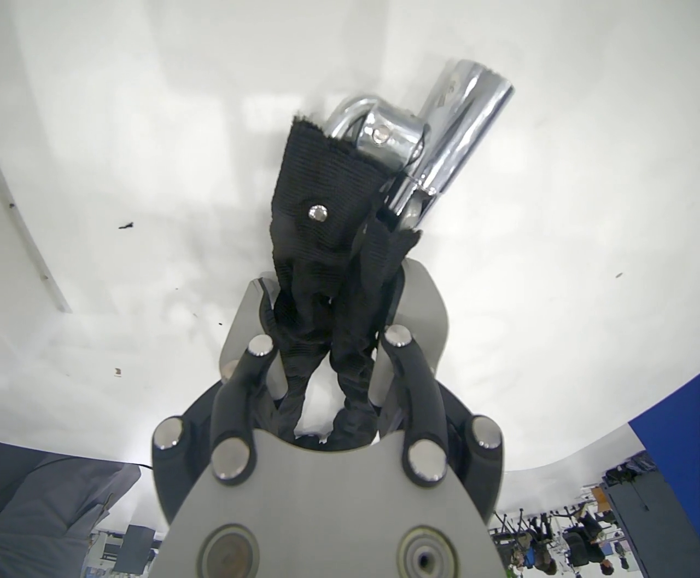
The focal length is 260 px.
Measured from the camera, the lock seen at (464,119) is 6.4 centimeters away.
The lock seen at (464,119) and the surface at (281,43) are 4.9 centimeters apart.
The surface at (281,43) lies at roughly 6.2 centimeters from the camera.
Comparing how far the surface at (415,426) and the surface at (271,181) are from the camera, the nearer is the surface at (415,426).
Along the camera's viewing axis, the surface at (469,428) is 6.5 centimeters out.
Along the camera's viewing axis, the surface at (575,474) is 265.8 centimeters out.
